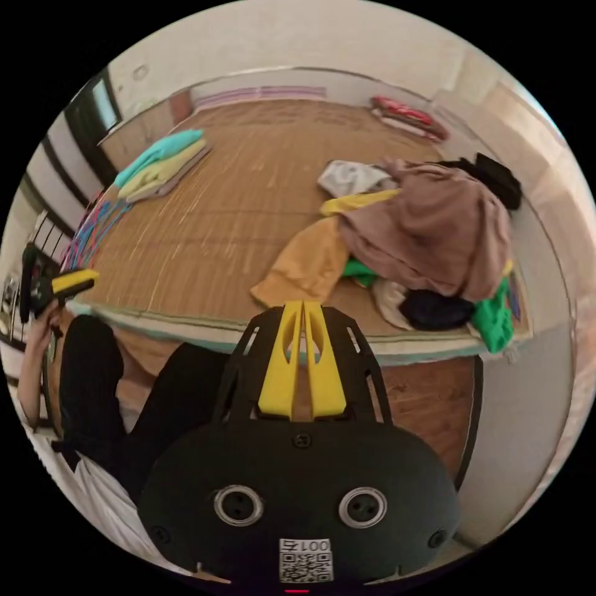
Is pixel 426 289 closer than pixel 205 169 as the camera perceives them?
Yes

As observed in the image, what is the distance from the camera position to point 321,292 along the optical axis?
29.3 cm

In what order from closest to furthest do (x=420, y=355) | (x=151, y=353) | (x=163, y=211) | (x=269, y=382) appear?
(x=269, y=382) < (x=151, y=353) < (x=420, y=355) < (x=163, y=211)

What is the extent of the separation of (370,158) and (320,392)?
0.784 m

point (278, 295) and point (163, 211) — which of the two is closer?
point (278, 295)

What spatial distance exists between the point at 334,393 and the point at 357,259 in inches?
10.58

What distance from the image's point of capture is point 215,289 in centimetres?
30.6

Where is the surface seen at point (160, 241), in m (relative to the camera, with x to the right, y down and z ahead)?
(-0.350, -0.154, 0.343)

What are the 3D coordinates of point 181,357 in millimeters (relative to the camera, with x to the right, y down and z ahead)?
(-207, 96, 259)

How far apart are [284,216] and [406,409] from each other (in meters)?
0.991

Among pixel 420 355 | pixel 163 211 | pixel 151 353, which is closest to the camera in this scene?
pixel 151 353

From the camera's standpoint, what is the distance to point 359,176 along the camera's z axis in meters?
0.335

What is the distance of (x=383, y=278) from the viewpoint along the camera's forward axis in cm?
29.8

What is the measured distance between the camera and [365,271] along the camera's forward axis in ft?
0.923

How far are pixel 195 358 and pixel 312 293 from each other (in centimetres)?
23.5

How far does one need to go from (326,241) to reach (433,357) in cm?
34.9

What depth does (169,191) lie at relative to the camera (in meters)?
0.408

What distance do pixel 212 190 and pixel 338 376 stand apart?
0.561 m

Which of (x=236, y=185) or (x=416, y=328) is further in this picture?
(x=236, y=185)

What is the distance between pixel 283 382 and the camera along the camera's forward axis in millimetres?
67

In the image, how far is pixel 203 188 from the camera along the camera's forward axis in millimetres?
414

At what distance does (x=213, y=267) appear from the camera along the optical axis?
0.322 m

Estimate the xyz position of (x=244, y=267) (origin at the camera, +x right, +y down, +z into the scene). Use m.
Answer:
(-0.106, -0.068, 0.325)
